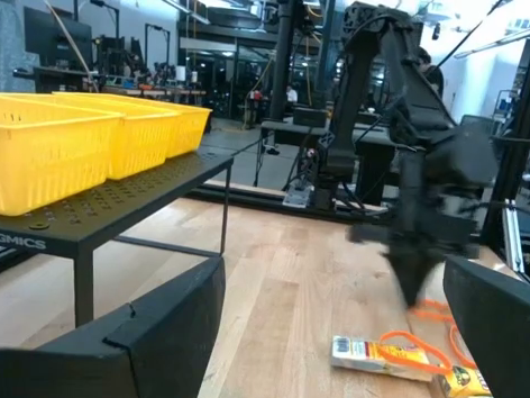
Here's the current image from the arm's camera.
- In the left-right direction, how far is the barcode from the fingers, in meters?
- Roughly 0.029 metres to the right.
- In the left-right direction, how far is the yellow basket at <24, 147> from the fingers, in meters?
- Roughly 0.165 metres to the left.
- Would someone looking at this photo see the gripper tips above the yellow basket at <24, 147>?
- No.
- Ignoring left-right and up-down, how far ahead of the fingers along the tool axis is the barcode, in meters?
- Approx. 0.198 metres.
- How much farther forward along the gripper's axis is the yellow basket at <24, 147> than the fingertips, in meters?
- 0.101 metres ahead.
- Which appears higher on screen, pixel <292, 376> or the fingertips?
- In the 2D image, the fingertips appear higher than pixel <292, 376>.
